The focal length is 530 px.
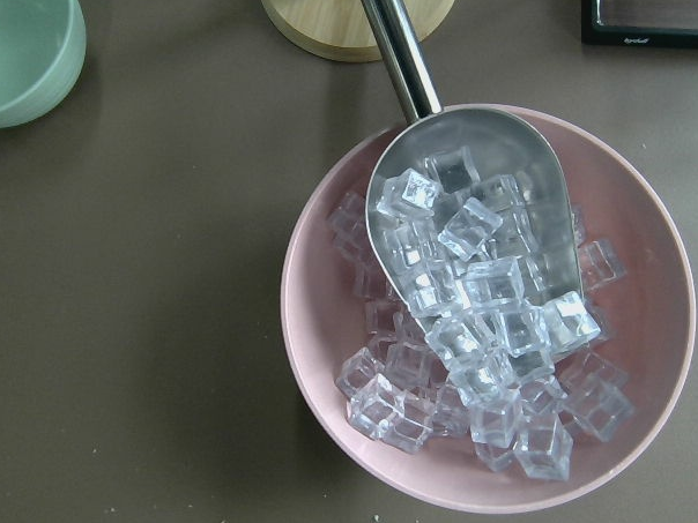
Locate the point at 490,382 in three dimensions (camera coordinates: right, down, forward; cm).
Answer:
(7.0, 6.0, 26.5)

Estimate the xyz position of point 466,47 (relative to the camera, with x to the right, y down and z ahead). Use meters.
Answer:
(0.084, -0.154, 0.386)

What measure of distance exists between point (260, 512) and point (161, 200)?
221mm

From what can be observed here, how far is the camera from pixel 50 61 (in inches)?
15.10

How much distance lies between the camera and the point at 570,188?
30.4 cm

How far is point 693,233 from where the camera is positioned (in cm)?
35.7

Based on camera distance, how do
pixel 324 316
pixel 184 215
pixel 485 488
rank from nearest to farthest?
pixel 485 488
pixel 324 316
pixel 184 215

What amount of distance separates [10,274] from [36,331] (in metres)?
0.05

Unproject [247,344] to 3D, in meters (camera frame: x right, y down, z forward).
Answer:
(-0.068, 0.056, 0.357)

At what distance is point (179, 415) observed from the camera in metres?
0.35

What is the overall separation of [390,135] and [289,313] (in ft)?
0.34

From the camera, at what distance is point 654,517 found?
0.33m

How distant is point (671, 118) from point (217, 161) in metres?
0.32

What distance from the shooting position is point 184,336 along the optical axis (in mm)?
360

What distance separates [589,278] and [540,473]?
11.1 cm

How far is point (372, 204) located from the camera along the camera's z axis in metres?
0.27

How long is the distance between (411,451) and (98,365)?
8.60 inches

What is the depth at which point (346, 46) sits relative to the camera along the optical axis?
37.7cm

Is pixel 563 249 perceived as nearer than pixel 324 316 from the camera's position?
Yes

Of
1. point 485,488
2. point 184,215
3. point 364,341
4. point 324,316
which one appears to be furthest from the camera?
point 184,215

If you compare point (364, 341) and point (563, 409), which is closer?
point (563, 409)

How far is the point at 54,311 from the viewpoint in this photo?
0.37 meters

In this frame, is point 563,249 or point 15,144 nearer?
point 563,249
